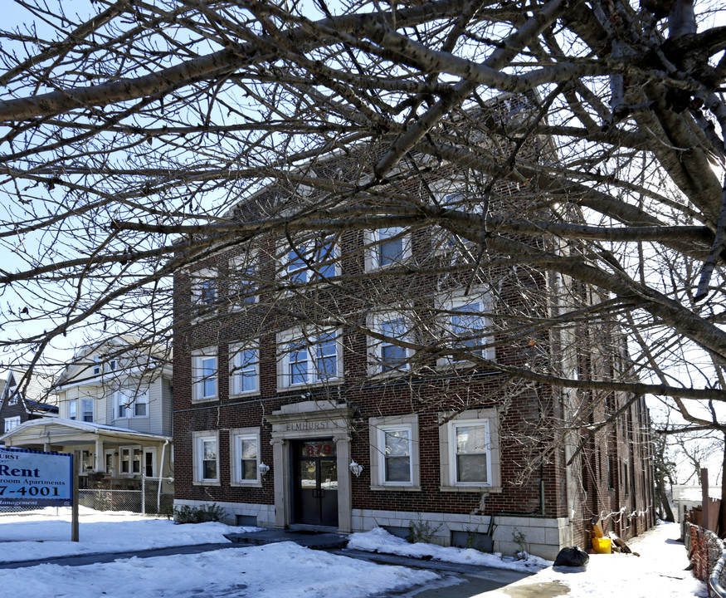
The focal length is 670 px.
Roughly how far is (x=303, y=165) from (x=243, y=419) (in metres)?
16.4

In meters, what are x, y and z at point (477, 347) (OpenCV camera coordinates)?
(1.01, 0.43, 5.90)

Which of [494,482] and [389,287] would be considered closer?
[389,287]

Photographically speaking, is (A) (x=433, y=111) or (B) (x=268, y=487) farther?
(B) (x=268, y=487)

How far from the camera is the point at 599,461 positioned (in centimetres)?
1841

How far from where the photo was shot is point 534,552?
48.8 feet

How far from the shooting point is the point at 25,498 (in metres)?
16.4

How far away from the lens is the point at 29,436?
33.2 m

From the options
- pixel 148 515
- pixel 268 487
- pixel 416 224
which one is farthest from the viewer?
pixel 148 515

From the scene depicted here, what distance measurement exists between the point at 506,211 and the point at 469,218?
2.70 meters

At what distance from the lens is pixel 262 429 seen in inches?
837

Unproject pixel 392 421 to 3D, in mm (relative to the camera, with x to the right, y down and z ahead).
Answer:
(774, 3261, 17797)

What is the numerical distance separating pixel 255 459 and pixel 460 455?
25.9ft

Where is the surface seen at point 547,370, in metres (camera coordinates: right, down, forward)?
(2.74, 1.07, 9.95)

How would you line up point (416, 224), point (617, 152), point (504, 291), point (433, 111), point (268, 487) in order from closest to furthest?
1. point (433, 111)
2. point (416, 224)
3. point (617, 152)
4. point (504, 291)
5. point (268, 487)

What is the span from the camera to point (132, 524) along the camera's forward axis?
2173 centimetres

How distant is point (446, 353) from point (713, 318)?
8.62ft

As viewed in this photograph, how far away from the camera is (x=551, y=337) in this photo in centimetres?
1227

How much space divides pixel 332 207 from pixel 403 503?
41.3 ft

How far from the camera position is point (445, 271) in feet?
18.4

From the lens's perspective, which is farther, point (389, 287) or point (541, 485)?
point (541, 485)

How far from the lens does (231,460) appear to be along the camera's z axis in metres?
22.2

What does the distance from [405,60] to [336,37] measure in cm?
82
